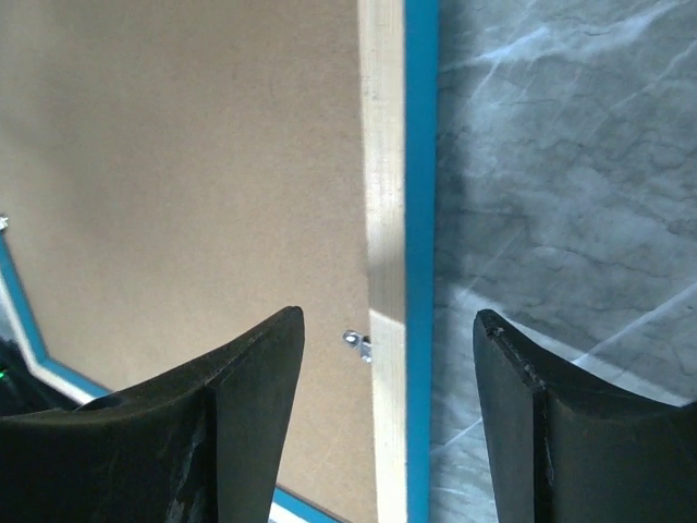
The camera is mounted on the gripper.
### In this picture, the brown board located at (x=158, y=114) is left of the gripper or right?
Left

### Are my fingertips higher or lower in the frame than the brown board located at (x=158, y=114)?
Lower

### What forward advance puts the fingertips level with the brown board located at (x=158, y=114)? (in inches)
3.7 in

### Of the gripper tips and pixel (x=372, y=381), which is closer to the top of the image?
The gripper tips

